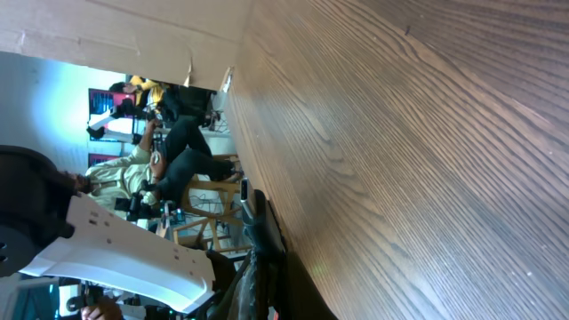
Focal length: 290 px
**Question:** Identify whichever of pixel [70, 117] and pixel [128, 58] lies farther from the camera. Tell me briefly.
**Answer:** Looking at pixel [70, 117] and pixel [128, 58], the one further back is pixel [70, 117].

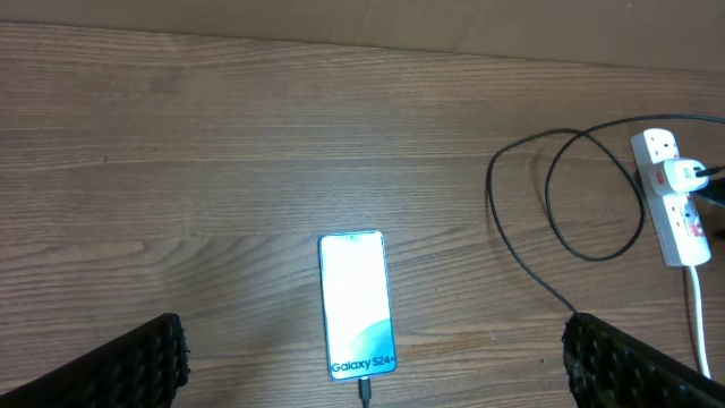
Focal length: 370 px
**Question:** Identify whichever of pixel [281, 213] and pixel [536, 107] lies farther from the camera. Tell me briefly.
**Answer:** Looking at pixel [281, 213] and pixel [536, 107], the one further back is pixel [536, 107].

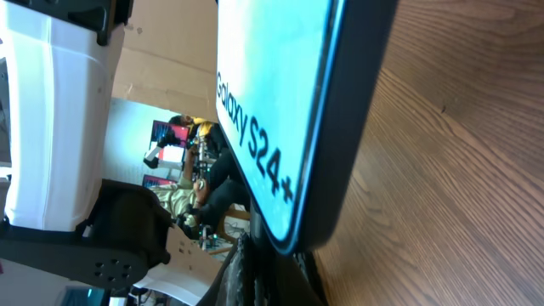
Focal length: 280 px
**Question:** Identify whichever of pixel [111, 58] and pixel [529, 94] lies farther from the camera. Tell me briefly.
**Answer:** Looking at pixel [111, 58] and pixel [529, 94], the one further back is pixel [529, 94].

